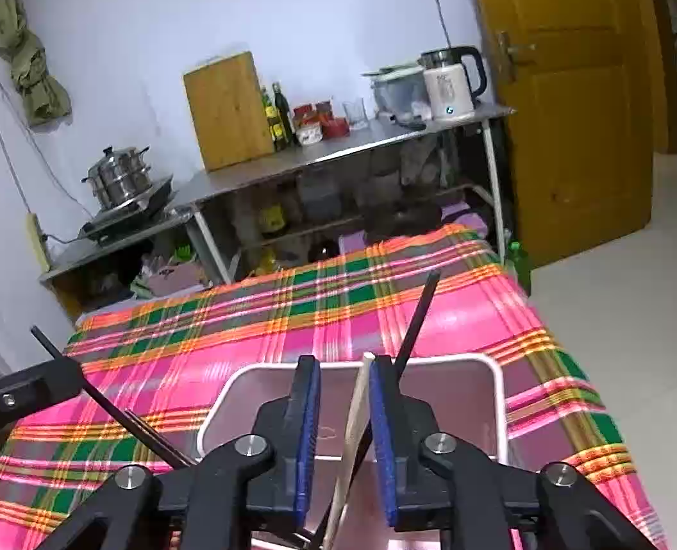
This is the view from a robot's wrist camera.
Question: Can you tell how far the spot at pixel (x=667, y=284) is from the camera in m?
Answer: About 1.20 meters

Question: Can you tell how far the spot at pixel (x=471, y=177) is from the camera in m?
Answer: About 1.51 meters

Question: Can you tell how far the spot at pixel (x=415, y=18) is from the camera in m?
Answer: About 1.35 meters

Question: Can you tell how far the spot at pixel (x=566, y=174) is from the camera in m?
Answer: About 1.35 meters

Question: Can you tell how far the spot at pixel (x=633, y=140) is from the camera in m?
Answer: About 1.31 meters

Question: Can you tell how far the spot at pixel (x=84, y=427) is from the camera in m?
Answer: About 0.41 meters

Question: What's the depth of the spot at pixel (x=347, y=374) in this frame in m?
Answer: About 0.21 meters

Question: Using depth, how far is the spot at pixel (x=84, y=427) from the spot at pixel (x=471, y=177) in m?
Answer: About 1.52 meters

